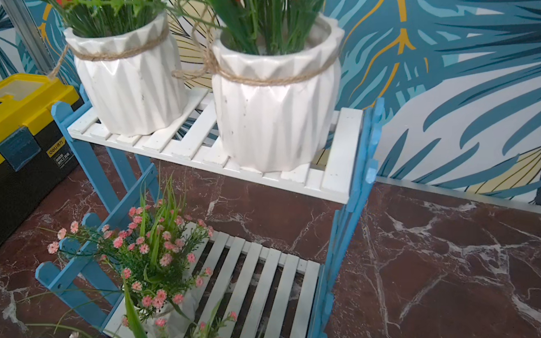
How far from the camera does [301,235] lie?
1.676 ft

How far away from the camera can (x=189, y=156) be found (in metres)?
0.229

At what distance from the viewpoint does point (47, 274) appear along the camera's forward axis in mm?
266

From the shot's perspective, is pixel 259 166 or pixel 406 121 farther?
pixel 406 121

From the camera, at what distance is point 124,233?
0.943ft

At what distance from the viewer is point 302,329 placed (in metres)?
0.378

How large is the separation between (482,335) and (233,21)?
490 mm

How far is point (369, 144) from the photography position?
22.8 cm

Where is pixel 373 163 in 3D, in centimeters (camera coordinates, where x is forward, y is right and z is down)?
(20.0, 6.6, -0.3)

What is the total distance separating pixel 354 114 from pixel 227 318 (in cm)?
29.4

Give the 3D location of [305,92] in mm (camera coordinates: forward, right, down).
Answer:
(180, 19, -43)

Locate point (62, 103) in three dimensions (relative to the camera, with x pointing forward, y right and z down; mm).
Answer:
(253, -209, -62)

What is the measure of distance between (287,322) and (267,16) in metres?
0.363

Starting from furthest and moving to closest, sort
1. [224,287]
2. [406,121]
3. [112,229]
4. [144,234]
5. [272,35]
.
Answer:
[406,121], [224,287], [112,229], [144,234], [272,35]

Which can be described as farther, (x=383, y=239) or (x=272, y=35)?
(x=383, y=239)

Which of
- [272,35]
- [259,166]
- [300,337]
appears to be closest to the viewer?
[272,35]

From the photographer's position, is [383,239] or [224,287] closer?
[224,287]

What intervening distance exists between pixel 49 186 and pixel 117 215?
343 mm

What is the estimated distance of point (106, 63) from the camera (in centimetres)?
20.3

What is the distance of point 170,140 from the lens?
0.808 feet

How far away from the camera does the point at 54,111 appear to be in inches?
9.72

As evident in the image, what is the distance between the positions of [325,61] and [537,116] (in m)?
0.509

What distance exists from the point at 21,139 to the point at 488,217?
2.849 ft
